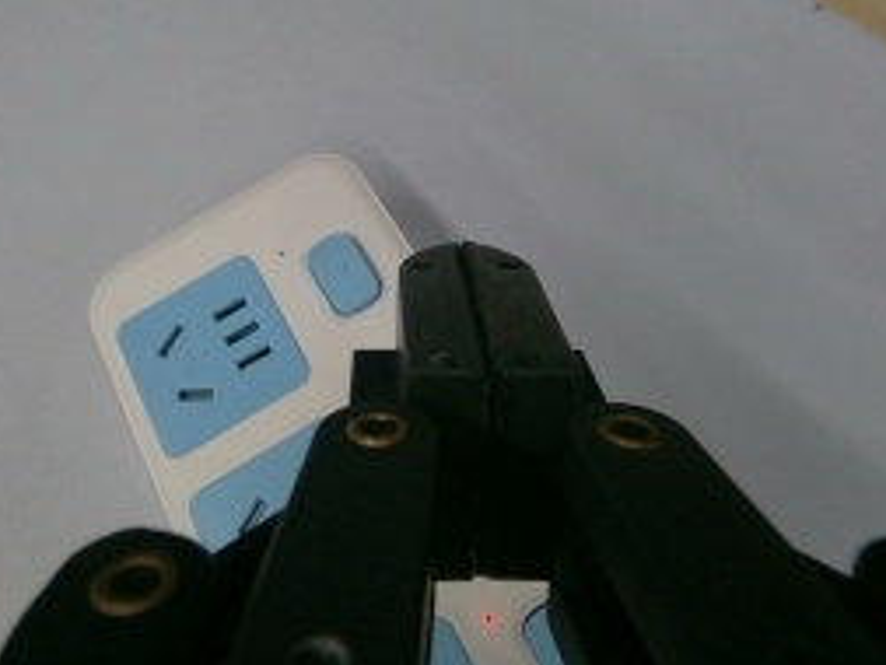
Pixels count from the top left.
camera frame: the location of the power strip located at column 236, row 313 relative to the blue switch located at column 348, row 278, as left/right, up/down, forward/back distances?
1. left 2.4 centimetres, down 0.8 centimetres, forward 0.2 centimetres
2. right 2.4 centimetres, down 0.8 centimetres, forward 0.2 centimetres
Answer: 1
is a 2.7 centimetres opening between the fingers wide enough for the blue switch located at column 348, row 278?
1. Yes
2. No
Answer: 1
